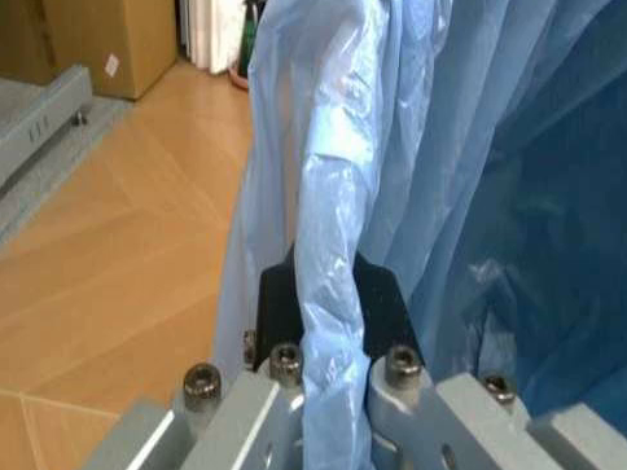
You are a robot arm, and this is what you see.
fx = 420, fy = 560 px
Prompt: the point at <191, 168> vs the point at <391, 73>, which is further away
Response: the point at <191, 168>

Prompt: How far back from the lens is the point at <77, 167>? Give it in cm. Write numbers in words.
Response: one hundred centimetres

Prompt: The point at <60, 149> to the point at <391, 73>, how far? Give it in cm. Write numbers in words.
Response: one hundred fifteen centimetres

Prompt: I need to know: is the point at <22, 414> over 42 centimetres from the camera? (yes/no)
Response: yes

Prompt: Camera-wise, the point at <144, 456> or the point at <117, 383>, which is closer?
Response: the point at <144, 456>

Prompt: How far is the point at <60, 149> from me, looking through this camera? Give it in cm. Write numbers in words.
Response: one hundred four centimetres

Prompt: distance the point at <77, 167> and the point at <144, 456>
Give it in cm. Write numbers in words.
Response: one hundred eight centimetres

